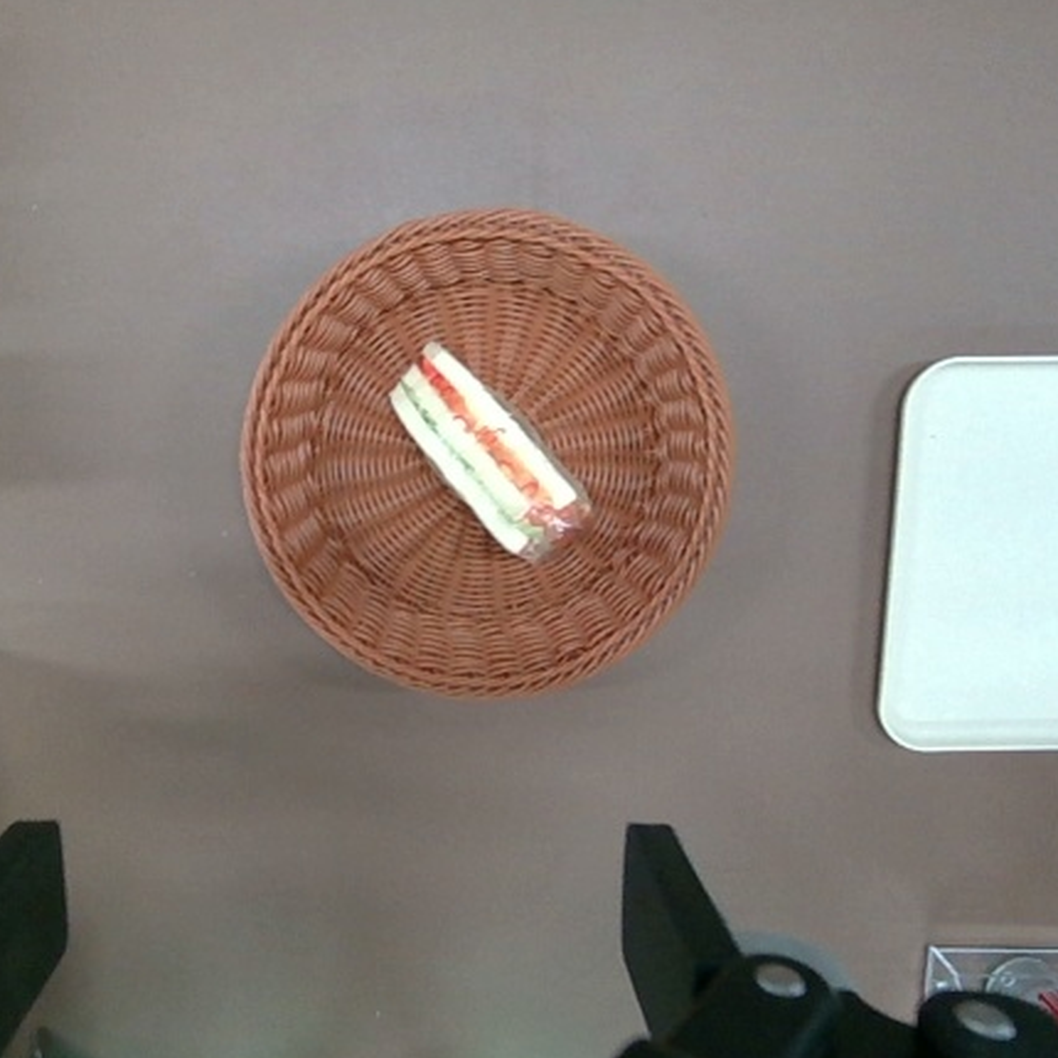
**Question:** Relative to the basket at [328, 581], is steering to the right a move away from or toward it?
**Answer:** away from

**Question:** Should I tell someone to clear more table space for the basket at [328, 581] than for the sandwich?
**Answer:** yes

